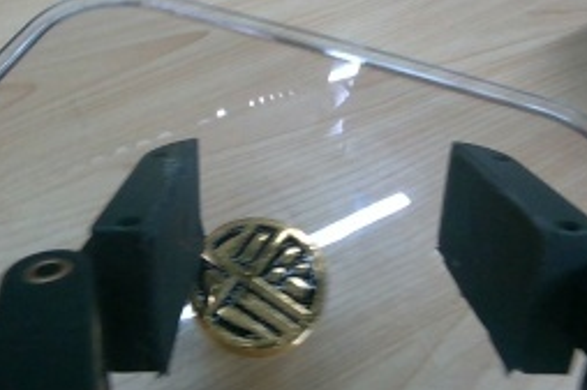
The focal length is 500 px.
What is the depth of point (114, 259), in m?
0.07
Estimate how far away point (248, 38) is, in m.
0.22
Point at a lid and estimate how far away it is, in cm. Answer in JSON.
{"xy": [135, 95], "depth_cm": 19.2}
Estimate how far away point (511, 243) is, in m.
0.08
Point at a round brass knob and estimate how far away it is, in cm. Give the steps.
Position in the image: (257, 287)
Edges: (247, 351), (274, 220)
Size in the image = √((274 - 247)² + (351 - 220)²) = 134 px
Real size ≈ 3.2 cm
Depth = focal length · real size / size in the image = 500 · 3.2 / 134 = 11.9 cm
